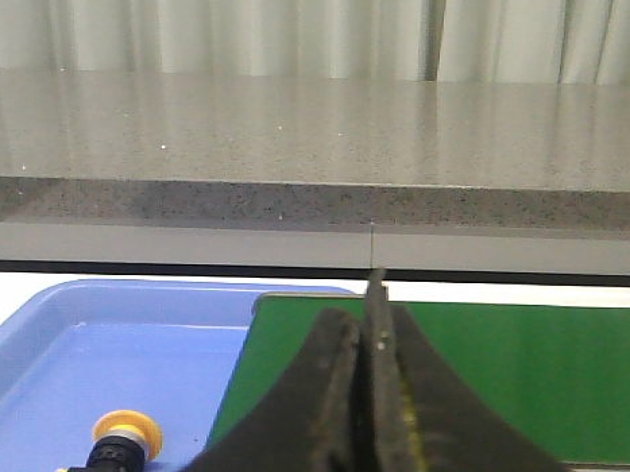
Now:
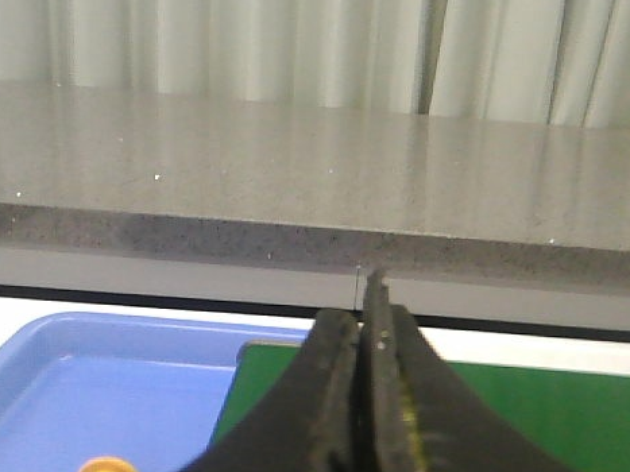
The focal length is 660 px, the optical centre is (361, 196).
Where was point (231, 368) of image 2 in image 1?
[244, 328]
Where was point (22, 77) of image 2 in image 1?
[25, 64]
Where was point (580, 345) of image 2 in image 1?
[604, 292]
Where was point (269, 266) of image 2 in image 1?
[280, 227]
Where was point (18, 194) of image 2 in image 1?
[23, 168]
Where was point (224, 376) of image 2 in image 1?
[237, 336]
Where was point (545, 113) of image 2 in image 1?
[555, 74]
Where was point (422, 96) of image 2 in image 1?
[429, 64]
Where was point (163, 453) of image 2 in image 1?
[182, 410]
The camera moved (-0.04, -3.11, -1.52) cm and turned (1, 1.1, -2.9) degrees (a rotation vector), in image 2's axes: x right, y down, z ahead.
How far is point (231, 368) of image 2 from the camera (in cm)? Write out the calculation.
Same point in image 1: (244, 328)
Lens distortion: small
Corrected for the turn = (244, 328) rotated by (-1, -1.1, 2.9) degrees = (224, 334)
Parallax in y = 334 - 368 = -34 px
Pixels from centre = 334 - 196 = 138 px
Depth = (focal length * move down - pixels from centre * move ahead) / parallax = (660 * (-3.11) - 138 * (-1.52)) / (-34) = (-2052.6 - (-209.76)) / (-34) = -1842.84 / (-34) = 54.2 cm
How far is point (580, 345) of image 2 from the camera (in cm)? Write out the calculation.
Same point in image 1: (604, 292)
Lens distortion: small
Corrected for the turn = (604, 292) rotated by (-1, -1.1, 2.9) degrees = (585, 315)
Parallax in y = 315 - 345 = -30 px
Pixels from centre = 315 - 196 = 119 px
Depth = (focal length * move down - pixels from centre * move ahead) / parallax = (660 * (-3.11) - 119 * (-1.52)) / (-30) = (-2052.6 - (-180.88)) / (-30) = -1871.72 / (-30) = 62.4 cm
